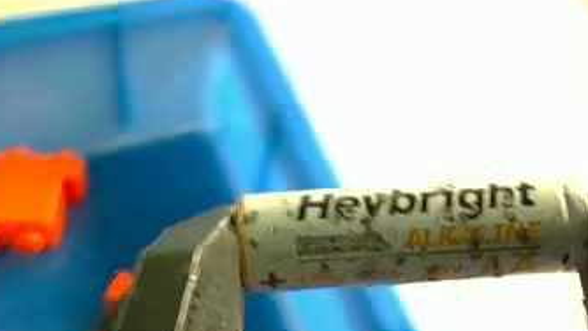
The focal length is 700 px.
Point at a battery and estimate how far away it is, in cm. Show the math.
Position in the image: (333, 236)
Endpoints: (241, 243), (587, 224)
Apparent size = √((587 - 241)² + (243 - 224)²) = 347 px
True size ≈ 4.6 cm
Distance from the camera = focal length × true size / apparent size = 700 × 4.6 / 347 = 9.3 cm
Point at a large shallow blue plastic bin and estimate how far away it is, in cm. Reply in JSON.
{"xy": [169, 92], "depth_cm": 25.0}
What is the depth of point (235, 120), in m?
0.25
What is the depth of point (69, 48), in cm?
22.0
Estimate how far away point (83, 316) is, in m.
0.22
